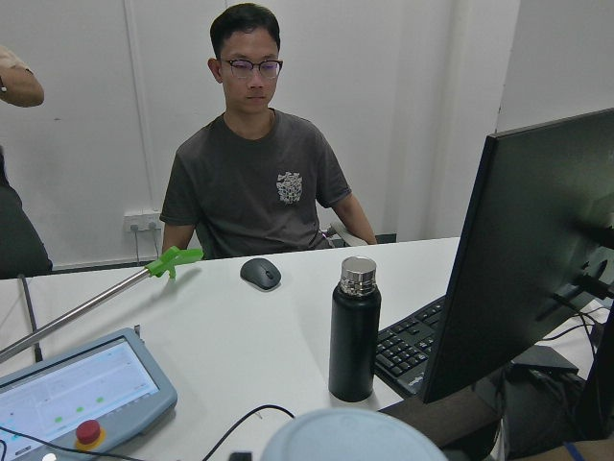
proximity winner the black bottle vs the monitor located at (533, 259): the monitor
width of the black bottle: 0.066 m
